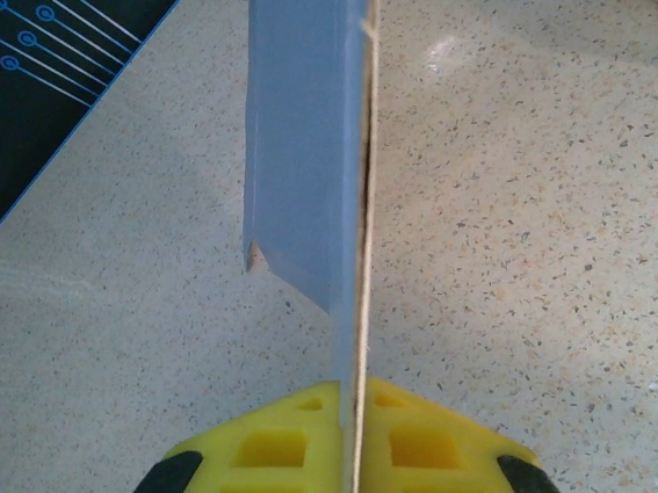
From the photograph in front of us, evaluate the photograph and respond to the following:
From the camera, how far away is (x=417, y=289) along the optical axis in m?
0.28

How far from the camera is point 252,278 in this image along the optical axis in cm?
35.7

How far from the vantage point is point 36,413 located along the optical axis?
471mm

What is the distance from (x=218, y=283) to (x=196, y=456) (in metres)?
0.32

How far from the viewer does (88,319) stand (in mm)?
462

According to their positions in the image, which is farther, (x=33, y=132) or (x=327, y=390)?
(x=33, y=132)

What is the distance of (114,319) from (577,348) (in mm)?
396

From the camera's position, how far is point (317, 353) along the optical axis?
0.31 meters

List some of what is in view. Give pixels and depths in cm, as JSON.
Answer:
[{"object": "thin sheet", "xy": [303, 136], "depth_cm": 30.2}]

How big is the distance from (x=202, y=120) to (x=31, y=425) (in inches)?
14.09

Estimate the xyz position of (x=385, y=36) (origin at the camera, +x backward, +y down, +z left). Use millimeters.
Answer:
(-346, -163, -44)

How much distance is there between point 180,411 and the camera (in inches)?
14.35

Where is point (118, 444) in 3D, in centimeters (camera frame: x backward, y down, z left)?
(-39.4, 17.1, 18.1)

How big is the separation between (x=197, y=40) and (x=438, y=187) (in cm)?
33.9

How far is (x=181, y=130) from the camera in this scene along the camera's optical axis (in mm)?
458

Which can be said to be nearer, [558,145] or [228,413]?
[558,145]

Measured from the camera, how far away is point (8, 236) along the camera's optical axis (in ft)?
1.99

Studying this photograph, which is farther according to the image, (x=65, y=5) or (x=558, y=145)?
(x=65, y=5)
